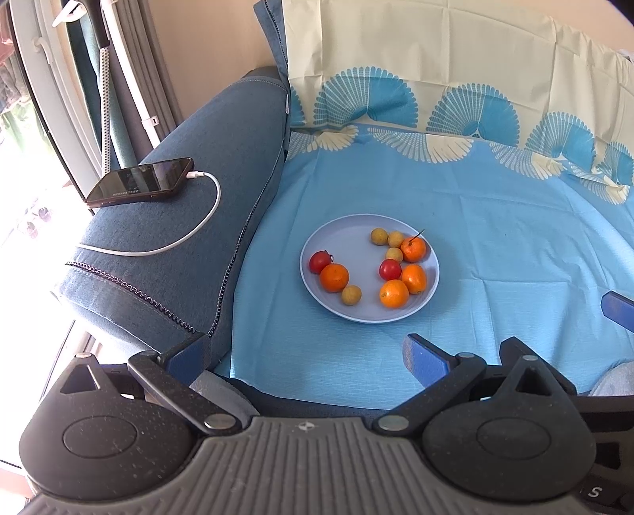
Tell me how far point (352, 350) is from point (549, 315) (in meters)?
0.316

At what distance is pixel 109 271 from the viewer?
0.838 ft

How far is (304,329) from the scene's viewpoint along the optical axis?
37.1 centimetres

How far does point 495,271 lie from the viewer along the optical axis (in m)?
0.404

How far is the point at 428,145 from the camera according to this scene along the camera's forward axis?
62.9cm

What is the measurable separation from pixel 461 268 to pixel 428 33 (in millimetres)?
561

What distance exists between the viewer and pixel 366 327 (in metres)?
0.368

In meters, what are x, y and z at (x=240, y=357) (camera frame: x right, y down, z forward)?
(-0.078, 0.104, 0.317)

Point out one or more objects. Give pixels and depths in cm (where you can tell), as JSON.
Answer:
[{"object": "phone", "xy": [141, 182], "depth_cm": 32.9}, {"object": "white charging cable", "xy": [190, 234]}, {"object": "patterned cloth", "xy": [495, 238], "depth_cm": 45.0}, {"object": "pale blue plate", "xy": [345, 238], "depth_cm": 45.9}]

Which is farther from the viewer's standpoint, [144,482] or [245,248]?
[245,248]

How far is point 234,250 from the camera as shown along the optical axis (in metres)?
0.424

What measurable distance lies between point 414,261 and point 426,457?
394 mm

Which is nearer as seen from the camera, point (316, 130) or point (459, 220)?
point (459, 220)

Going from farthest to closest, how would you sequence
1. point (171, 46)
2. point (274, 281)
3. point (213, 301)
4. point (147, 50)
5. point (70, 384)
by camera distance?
point (171, 46) → point (147, 50) → point (274, 281) → point (213, 301) → point (70, 384)

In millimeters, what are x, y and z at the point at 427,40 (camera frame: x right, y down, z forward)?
(279, -533, 505)

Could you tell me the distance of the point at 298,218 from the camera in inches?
19.73

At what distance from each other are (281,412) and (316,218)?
0.320m

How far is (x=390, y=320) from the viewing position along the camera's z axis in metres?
0.345
